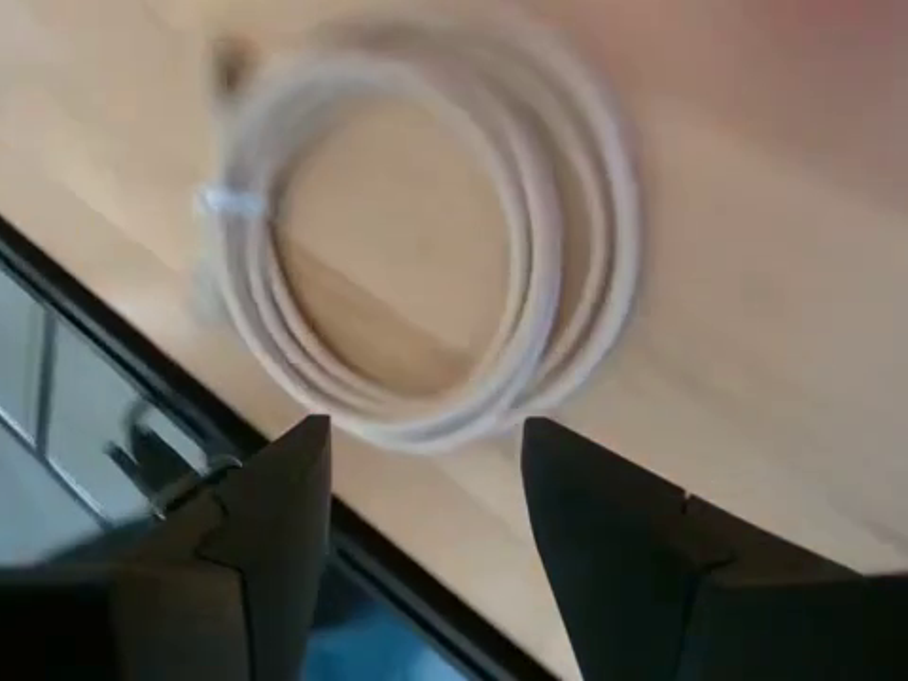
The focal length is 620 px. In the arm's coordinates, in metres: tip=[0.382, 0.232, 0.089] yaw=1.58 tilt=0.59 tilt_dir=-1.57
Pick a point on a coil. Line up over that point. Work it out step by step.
Coil: at (417, 246)
Going straight down, the gripper lands at: (586, 310)
Error right in the picture ≈ -0.057 m
Error up in the picture ≈ 0.013 m
Picture right, in the arm's axes = (cos(yaw), sin(yaw)) = (cos(1.58), sin(1.58)) = (-0.009, 1.000)
Picture up, in the arm's axes = (-sin(yaw), cos(yaw)) = (-1.000, -0.009)
Move = error right × picture right + error up × picture up = -0.057 × (-0.009, 1.000) + 0.013 × (-1.000, -0.009) = (-0.012, -0.057) m
Target = tip + move = (0.382, 0.232) + (-0.012, -0.057) = (0.370, 0.175) m
Distance to move = √((-0.012)² + (-0.057)²) = 0.058 m
Lined up before moving (within 0.02 m)? 0.058 ≥ 0.02, so no
